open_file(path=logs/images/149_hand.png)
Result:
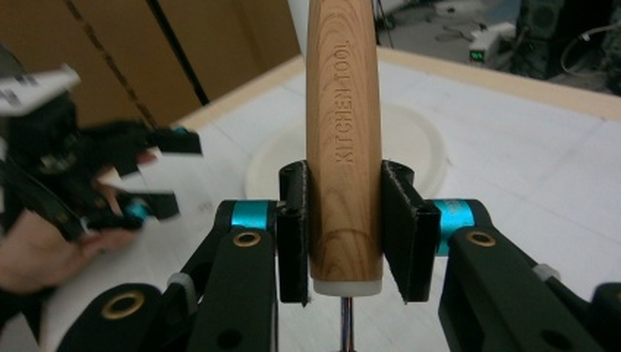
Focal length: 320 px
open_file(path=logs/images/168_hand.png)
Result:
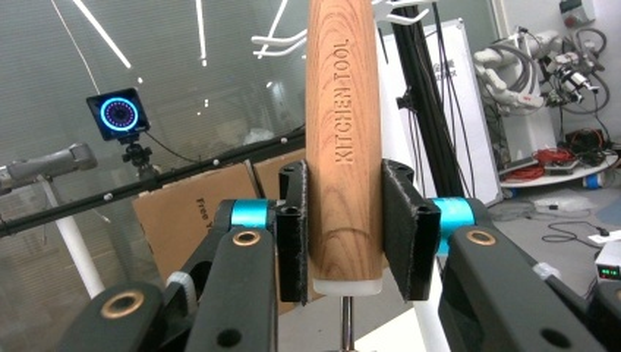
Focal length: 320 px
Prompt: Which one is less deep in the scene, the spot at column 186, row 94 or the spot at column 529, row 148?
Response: the spot at column 186, row 94

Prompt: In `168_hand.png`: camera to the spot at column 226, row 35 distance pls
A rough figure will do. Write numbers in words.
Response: ninety inches

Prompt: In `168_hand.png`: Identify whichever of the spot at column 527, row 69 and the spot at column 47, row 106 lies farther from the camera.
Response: the spot at column 527, row 69

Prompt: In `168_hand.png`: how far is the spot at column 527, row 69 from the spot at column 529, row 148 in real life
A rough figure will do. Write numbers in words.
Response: twenty-five inches

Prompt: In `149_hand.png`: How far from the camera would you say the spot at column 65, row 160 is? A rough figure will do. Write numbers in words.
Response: ten inches

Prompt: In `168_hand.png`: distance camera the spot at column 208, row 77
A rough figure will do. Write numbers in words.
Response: ninety inches

